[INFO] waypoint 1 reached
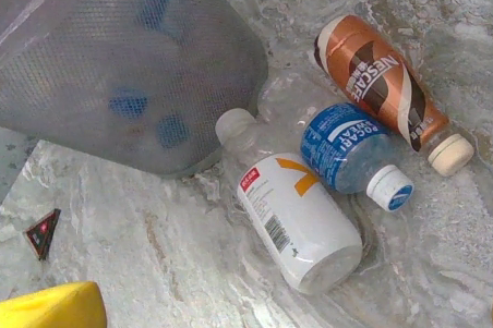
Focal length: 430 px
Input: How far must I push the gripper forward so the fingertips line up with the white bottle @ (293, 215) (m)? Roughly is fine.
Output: ~0.19 m
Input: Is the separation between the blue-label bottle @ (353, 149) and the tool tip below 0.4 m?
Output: yes
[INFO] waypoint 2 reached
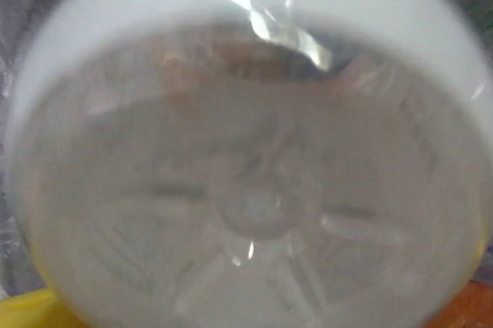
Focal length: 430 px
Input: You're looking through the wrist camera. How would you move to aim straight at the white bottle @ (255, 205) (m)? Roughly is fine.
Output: 0.01 m left, 0.04 m up
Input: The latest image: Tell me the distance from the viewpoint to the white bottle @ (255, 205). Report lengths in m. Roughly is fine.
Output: ~0.06 m
